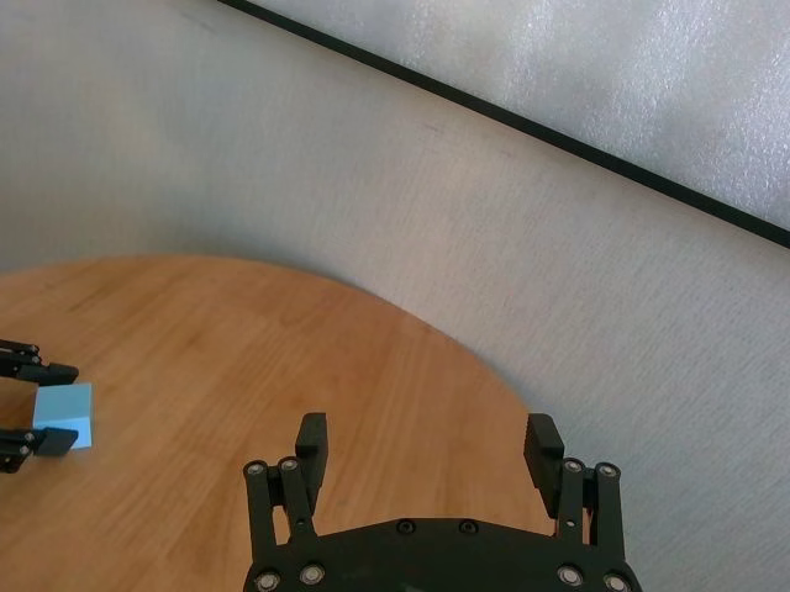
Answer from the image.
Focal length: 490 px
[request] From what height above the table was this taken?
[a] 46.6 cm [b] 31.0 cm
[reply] b
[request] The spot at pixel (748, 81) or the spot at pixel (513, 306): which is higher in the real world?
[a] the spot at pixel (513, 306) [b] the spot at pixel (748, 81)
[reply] b
